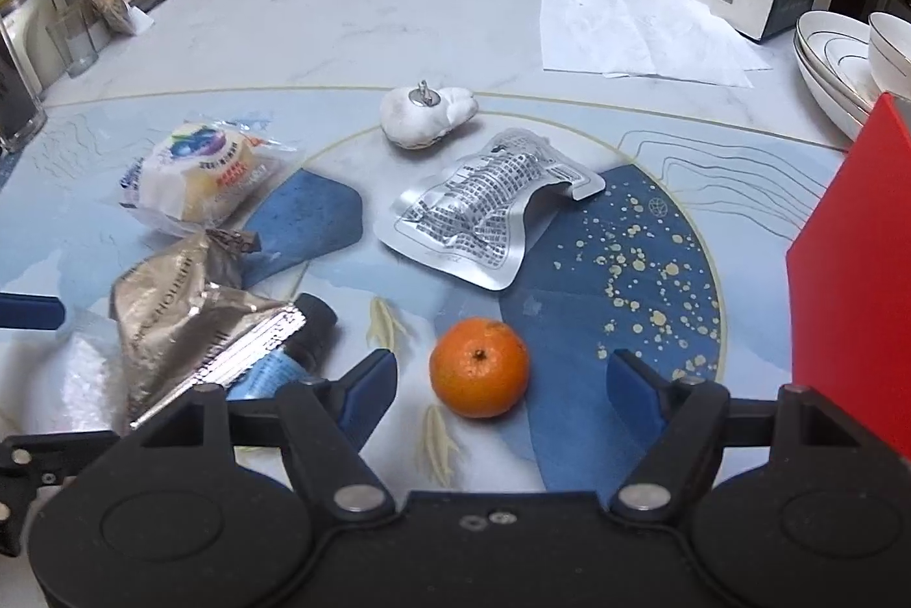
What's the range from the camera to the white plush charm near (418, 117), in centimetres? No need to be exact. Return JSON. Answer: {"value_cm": 26}
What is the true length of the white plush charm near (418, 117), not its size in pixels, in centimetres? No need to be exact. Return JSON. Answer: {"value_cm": 6}
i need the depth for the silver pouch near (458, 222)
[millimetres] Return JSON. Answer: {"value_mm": 225}
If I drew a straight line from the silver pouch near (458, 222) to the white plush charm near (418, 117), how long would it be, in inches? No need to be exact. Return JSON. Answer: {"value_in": 3}
